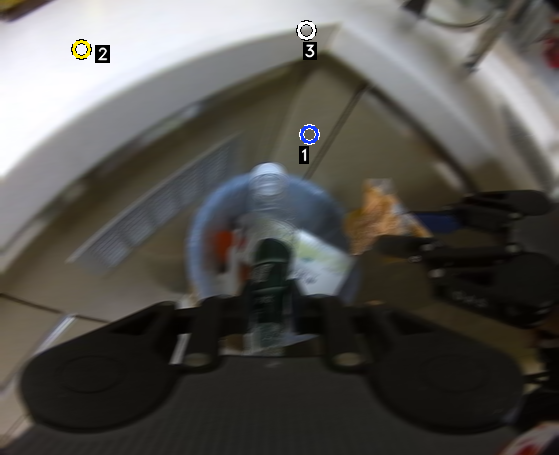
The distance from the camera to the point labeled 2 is 10 cm.
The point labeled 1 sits 35 cm from the camera.
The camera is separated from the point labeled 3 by 17 cm.
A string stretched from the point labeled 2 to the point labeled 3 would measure 17 cm.
